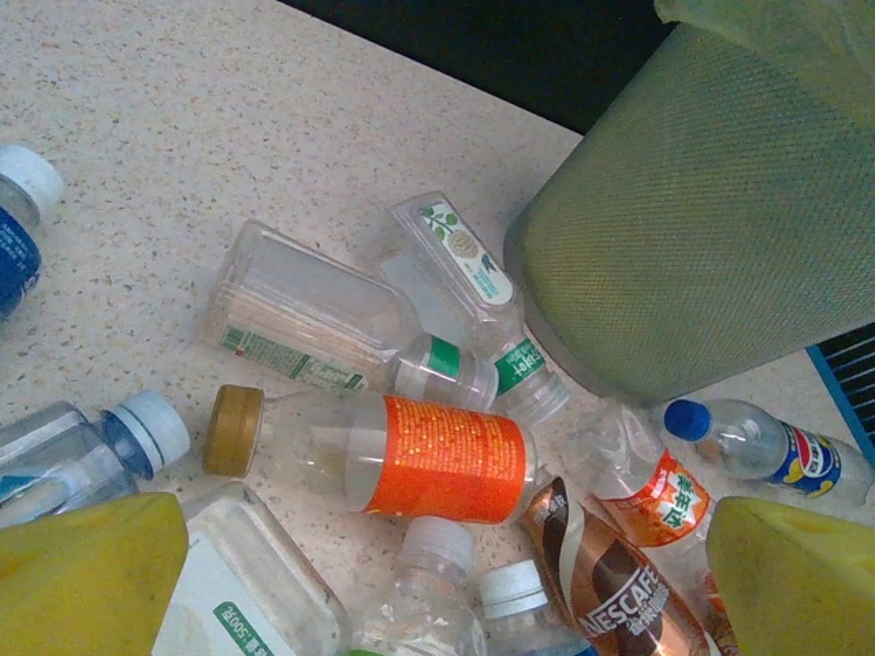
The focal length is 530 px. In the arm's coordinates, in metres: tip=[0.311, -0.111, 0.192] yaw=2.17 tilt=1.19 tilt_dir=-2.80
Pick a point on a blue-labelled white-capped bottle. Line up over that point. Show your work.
Blue-labelled white-capped bottle: pixel (32, 185)
Going straight down, the gripper lands at: (247, 614)
Error right in the image ≈ -0.126 m
Error up in the image ≈ 0.155 m
Image right, in the arm's axes = (cos(yaw), sin(yaw)) = (cos(2.17), sin(2.17)) = (-0.564, 0.826)
Image up, in the arm's axes = (-sin(yaw), cos(yaw)) = (-0.826, -0.564)
Move = error right * image right + error up * image up = -0.126 * (-0.564, 0.826) + 0.155 * (-0.826, -0.564) = (-0.057, -0.191) m
New position = tip + move = (0.311, -0.111) + (-0.057, -0.191) = (0.254, -0.302) m
Length of the move = sqrt((-0.057)^2 + (-0.191)^2) = 0.199 m
Already lined up (within 0.02 m)? 0.199 >= 0.02, so no
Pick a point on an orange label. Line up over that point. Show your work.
Orange label: pixel (454, 463)
Going straight down, the gripper lands at: (247, 614)
Error right in the image ≈ 0.080 m
Error up in the image ≈ 0.069 m
Image right, in the arm's axes = (cos(yaw), sin(yaw)) = (cos(2.17), sin(2.17)) = (-0.564, 0.826)
Image up, in the arm's axes = (-sin(yaw), cos(yaw)) = (-0.826, -0.564)
Move = error right * image right + error up * image up = 0.080 * (-0.564, 0.826) + 0.069 * (-0.826, -0.564) = (-0.102, 0.027) m
New position = tip + move = (0.311, -0.111) + (-0.102, 0.027) = (0.209, -0.084) m
Length of the move = sqrt((-0.102)^2 + 0.027^2) = 0.106 m
Already lined up (within 0.02 m)? 0.106 >= 0.02, so no
